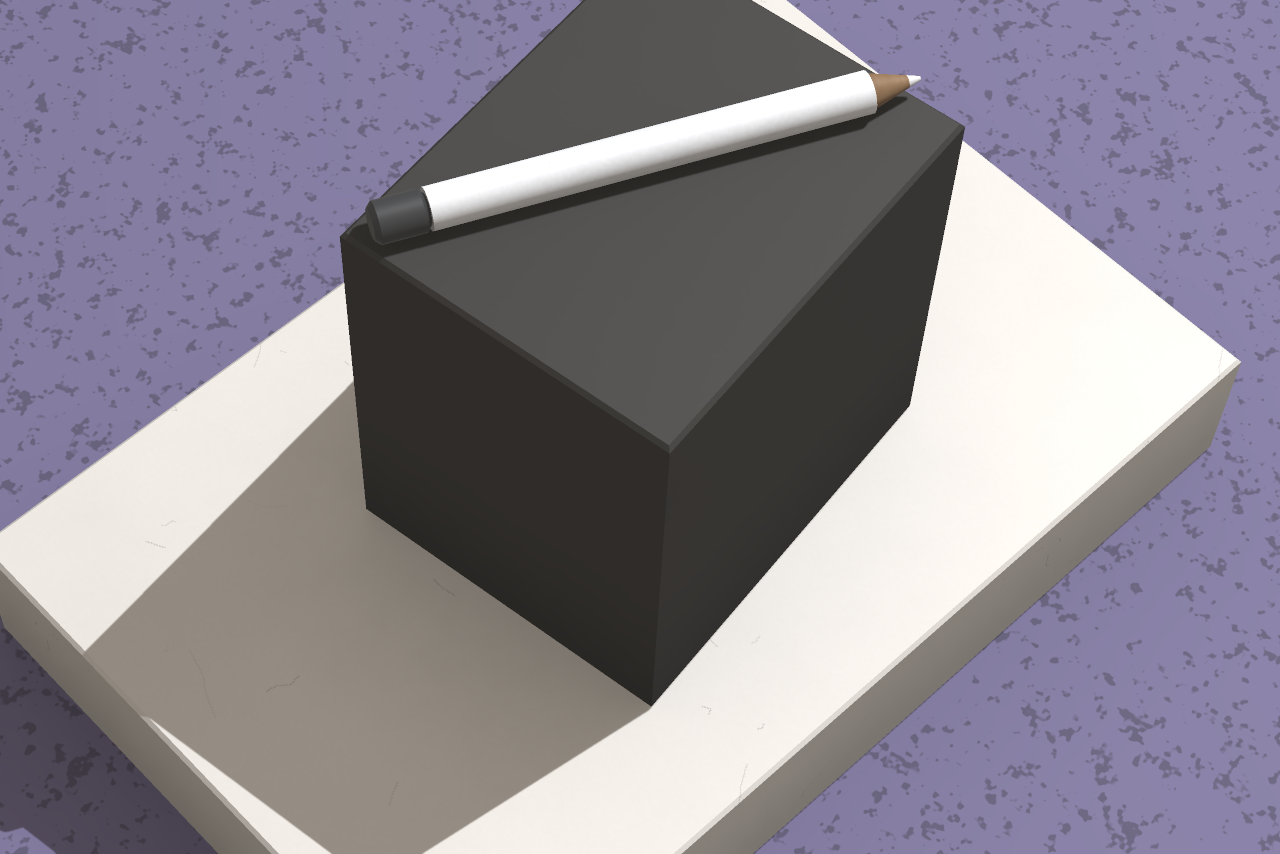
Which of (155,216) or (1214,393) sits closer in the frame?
(1214,393)

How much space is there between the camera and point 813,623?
55.4 centimetres

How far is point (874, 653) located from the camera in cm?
55.1

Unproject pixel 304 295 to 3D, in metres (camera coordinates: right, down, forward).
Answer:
(-0.073, -0.029, 0.633)

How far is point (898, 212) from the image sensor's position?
19.69 inches

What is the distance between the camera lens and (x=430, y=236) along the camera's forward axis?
19.22 inches

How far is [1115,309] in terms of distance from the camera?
23.46 inches

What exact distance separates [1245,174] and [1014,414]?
114 mm

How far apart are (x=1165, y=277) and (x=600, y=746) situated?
0.611ft

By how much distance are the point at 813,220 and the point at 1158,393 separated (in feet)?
0.402

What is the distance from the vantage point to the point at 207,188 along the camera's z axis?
648 mm

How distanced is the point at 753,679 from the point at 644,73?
0.388 feet

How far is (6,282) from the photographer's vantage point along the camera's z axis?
0.633 meters

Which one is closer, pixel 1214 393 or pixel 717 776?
pixel 717 776

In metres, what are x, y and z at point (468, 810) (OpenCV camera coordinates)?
(-0.031, 0.070, 0.531)

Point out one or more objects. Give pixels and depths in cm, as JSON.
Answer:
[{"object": "box", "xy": [646, 332], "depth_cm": 47.9}]

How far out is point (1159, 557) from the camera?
604 millimetres

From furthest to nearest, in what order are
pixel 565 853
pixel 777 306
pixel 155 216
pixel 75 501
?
pixel 155 216 > pixel 75 501 > pixel 565 853 > pixel 777 306
